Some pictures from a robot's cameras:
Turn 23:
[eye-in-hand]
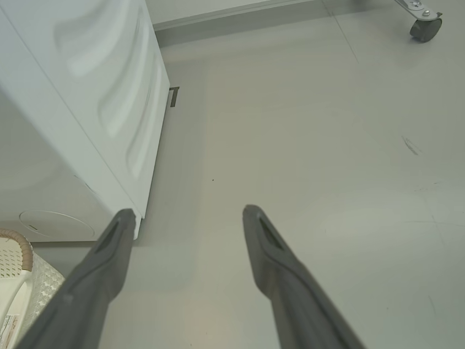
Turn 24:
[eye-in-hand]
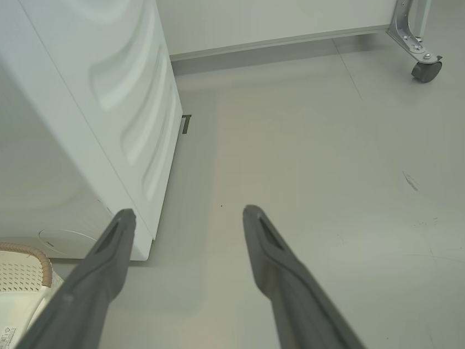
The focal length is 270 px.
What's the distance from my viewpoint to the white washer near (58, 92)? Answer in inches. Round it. ~9 in.
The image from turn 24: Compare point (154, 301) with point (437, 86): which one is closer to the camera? Point (154, 301).
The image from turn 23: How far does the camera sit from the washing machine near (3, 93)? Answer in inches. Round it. ~8 in.
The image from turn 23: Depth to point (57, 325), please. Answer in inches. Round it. ~2 in.
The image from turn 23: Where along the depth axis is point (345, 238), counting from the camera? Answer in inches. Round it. ~17 in.
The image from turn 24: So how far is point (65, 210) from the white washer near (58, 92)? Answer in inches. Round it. ~7 in.
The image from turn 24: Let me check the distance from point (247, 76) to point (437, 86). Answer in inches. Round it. ~19 in.
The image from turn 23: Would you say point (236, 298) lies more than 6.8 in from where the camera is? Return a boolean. True
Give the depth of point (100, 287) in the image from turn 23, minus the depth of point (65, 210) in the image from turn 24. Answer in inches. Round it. -10 in.
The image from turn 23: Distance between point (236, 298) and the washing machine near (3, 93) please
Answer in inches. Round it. ~14 in.
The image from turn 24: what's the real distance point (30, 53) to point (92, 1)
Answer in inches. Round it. ~6 in.
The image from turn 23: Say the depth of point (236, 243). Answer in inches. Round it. ~17 in.
